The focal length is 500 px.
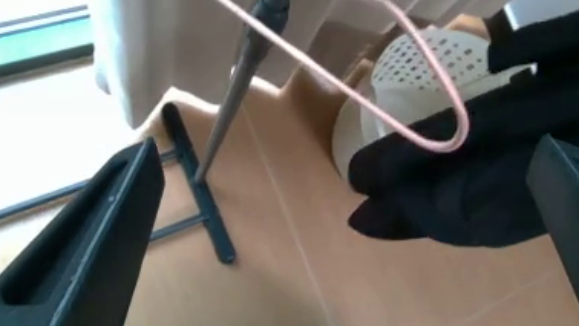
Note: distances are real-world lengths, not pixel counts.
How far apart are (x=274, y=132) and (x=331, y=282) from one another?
1.314 ft

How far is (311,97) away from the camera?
4.400 feet

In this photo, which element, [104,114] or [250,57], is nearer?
[250,57]

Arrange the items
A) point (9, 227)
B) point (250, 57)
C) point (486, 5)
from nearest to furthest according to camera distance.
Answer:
point (250, 57) < point (9, 227) < point (486, 5)

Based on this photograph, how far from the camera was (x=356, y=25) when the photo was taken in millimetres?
1083

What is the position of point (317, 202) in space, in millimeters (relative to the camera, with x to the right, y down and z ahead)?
(70, 99, 1262)

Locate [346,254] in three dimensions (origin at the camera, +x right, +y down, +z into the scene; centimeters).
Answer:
(14.2, 22.8, 124.4)

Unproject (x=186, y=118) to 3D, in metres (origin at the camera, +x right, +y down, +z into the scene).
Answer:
(-0.250, -0.108, 1.233)

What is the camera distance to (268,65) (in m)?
1.162

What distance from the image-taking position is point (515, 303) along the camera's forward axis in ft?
4.347

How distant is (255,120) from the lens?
1.282 m

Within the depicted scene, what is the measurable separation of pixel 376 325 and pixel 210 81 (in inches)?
27.42

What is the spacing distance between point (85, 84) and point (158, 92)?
0.255m

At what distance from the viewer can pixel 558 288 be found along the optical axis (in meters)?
1.373

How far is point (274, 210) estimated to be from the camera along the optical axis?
48.44 inches

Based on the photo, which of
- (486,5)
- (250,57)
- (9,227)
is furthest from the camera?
(486,5)

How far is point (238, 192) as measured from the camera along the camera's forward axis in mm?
1220

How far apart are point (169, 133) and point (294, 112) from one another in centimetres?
32.5

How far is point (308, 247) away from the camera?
1224 mm

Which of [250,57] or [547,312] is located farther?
[547,312]

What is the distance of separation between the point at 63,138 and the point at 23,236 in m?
0.230

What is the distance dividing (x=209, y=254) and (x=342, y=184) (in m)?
0.383

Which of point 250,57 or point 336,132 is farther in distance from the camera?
point 336,132
